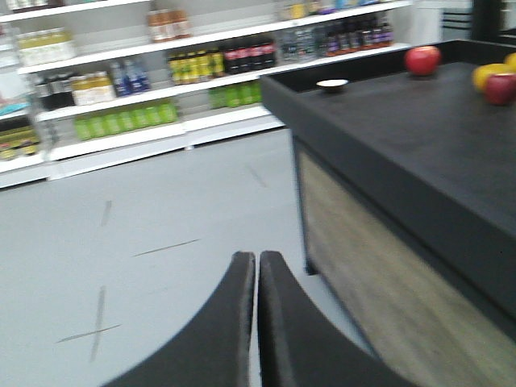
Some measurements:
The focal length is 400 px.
If something were placed exactly halfway between the dark apple at pixel (501, 85) and the bright apple at pixel (422, 60), would it appear to the right of the dark apple at pixel (501, 85)?
a. yes
b. no
b
When the dark apple at pixel (501, 85) is dragged toward the photo's centre, which side of it trails, right or left?
a. left
b. right
b
